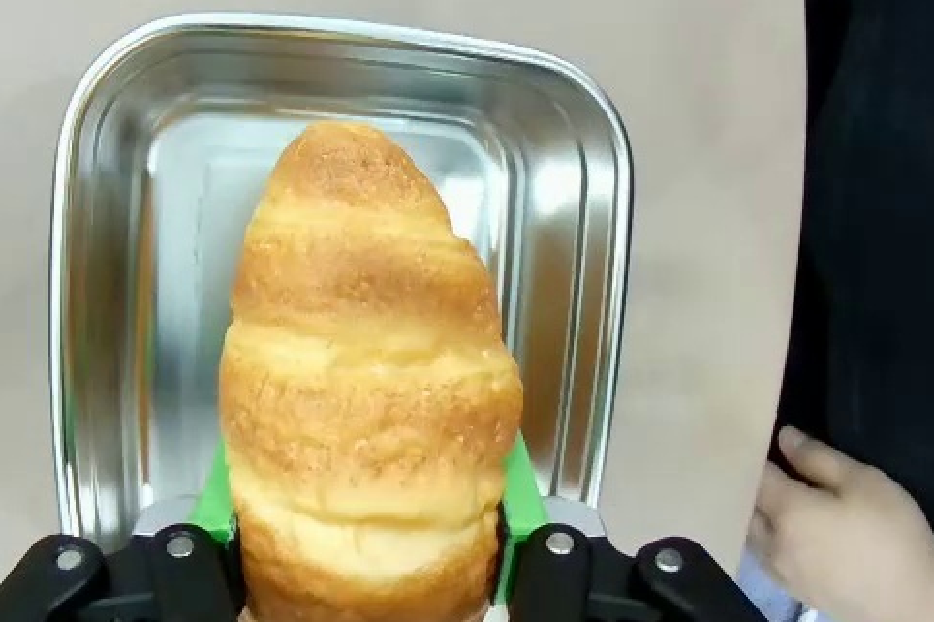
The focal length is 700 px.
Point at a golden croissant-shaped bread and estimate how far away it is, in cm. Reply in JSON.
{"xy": [365, 396], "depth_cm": 9.9}
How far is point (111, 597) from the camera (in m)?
0.092
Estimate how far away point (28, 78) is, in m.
0.178
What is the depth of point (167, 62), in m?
0.147
